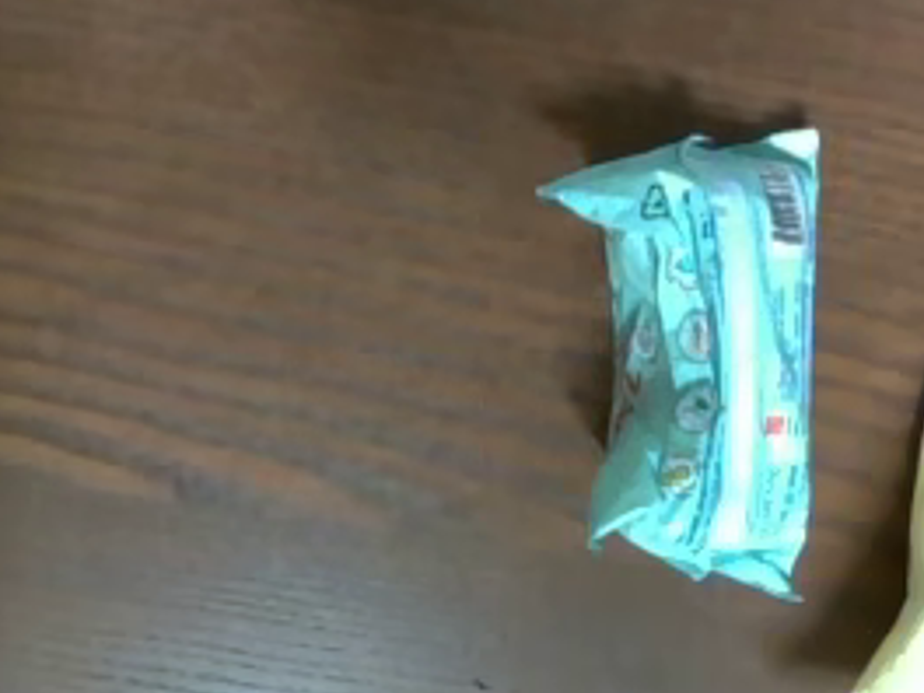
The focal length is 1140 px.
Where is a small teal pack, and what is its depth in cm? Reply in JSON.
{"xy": [701, 208], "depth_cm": 28.1}
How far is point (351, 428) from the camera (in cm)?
31.5
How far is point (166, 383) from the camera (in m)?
0.313
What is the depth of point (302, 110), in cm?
32.0
